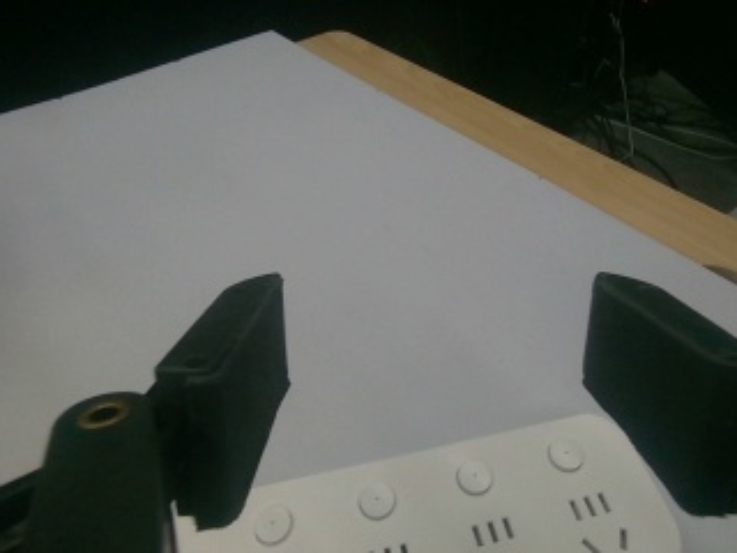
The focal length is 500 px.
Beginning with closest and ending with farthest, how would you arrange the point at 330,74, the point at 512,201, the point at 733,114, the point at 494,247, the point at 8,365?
1. the point at 8,365
2. the point at 494,247
3. the point at 512,201
4. the point at 330,74
5. the point at 733,114

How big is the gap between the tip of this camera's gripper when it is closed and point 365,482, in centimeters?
12.5

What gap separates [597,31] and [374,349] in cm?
190.4

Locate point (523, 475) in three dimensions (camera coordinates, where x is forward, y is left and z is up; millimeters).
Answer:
(209, -66, -84)

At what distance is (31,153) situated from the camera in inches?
17.29

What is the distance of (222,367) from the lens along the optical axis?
0.068 meters

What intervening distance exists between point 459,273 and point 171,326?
0.185 metres

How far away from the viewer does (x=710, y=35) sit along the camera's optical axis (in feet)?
5.418

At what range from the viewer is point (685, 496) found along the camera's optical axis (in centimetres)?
7.3

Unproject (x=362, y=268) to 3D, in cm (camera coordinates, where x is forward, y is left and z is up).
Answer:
(33.8, 0.4, 0.5)

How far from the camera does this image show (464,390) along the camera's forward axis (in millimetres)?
272

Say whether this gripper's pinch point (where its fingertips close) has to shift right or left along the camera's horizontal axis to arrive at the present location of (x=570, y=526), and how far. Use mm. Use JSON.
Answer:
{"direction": "right", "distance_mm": 68}

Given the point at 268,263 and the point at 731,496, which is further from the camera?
the point at 268,263

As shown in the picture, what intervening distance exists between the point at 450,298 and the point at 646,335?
0.237m

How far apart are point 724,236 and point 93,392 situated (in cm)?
44.1

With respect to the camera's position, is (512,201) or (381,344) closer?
(381,344)

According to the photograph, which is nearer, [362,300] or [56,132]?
[362,300]

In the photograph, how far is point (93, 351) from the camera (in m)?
0.293

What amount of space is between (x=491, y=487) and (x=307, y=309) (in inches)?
6.09

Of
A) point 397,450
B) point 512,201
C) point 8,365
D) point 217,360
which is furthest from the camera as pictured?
point 512,201

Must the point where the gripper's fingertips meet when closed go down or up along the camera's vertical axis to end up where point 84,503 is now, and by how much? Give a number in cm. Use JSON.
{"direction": "down", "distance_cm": 1.6}

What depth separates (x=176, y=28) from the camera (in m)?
0.644

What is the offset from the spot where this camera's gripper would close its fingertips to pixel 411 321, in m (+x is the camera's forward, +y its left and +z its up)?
(0.194, -0.015, -0.021)

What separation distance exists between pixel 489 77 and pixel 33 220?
5.219 feet

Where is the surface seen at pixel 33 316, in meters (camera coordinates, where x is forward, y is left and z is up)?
(0.312, 0.206, -0.025)

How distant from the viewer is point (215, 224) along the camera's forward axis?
0.372 metres

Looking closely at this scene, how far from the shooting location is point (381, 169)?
0.418 metres
